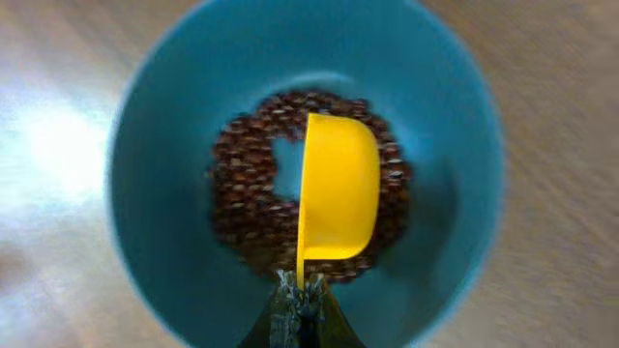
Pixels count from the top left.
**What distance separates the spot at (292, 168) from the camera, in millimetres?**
190 millimetres

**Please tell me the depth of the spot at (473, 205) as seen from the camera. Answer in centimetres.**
13.7 centimetres

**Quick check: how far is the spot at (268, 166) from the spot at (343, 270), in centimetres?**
7.5 centimetres

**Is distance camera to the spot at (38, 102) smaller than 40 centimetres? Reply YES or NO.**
YES

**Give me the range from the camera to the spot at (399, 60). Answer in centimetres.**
15.6 centimetres

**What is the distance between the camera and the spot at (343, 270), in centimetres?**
17.6 centimetres

